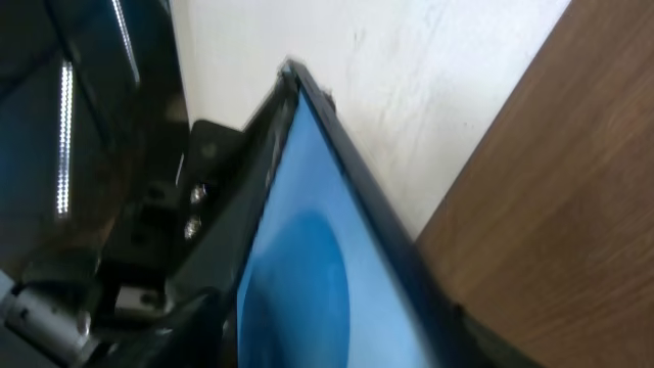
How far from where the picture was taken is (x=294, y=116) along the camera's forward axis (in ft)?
0.374

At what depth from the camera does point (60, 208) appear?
212.8 centimetres

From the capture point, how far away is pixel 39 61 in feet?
6.656

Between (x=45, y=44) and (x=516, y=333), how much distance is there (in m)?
2.759

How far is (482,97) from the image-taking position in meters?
0.402

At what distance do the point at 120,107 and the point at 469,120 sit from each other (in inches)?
98.42

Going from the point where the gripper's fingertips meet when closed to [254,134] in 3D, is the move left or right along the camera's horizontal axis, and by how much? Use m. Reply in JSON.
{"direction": "left", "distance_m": 0.027}

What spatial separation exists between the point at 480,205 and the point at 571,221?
138mm

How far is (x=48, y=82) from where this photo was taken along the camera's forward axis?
207.5 cm

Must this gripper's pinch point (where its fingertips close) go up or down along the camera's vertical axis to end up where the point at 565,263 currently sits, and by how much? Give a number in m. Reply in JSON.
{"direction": "down", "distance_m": 0.041}

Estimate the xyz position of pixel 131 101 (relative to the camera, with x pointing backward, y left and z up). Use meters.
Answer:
(-2.314, 1.355, 0.571)

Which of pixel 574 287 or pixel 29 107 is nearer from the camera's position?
pixel 574 287

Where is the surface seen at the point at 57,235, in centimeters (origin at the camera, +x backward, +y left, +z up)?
(-209.9, 170.3, -33.7)

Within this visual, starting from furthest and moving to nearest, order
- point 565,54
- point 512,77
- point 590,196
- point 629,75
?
point 512,77 > point 565,54 > point 590,196 > point 629,75

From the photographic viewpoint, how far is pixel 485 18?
0.332 m

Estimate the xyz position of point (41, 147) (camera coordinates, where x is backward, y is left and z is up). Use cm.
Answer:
(-207.2, 178.5, 22.3)

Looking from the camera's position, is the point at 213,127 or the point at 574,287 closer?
the point at 213,127

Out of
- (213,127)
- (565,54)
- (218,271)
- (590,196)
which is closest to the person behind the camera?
(218,271)

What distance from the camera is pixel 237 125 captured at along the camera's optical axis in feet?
1.356

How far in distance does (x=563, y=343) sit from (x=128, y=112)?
8.671ft

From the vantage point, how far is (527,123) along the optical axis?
1.215ft

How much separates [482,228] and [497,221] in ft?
0.097

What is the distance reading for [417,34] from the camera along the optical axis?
341 mm

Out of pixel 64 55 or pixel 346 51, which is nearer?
pixel 346 51

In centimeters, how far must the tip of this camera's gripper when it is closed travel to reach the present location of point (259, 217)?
3.8

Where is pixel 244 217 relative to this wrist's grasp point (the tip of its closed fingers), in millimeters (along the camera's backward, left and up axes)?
(-18, 27, 23)

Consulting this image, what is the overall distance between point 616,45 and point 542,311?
254 millimetres
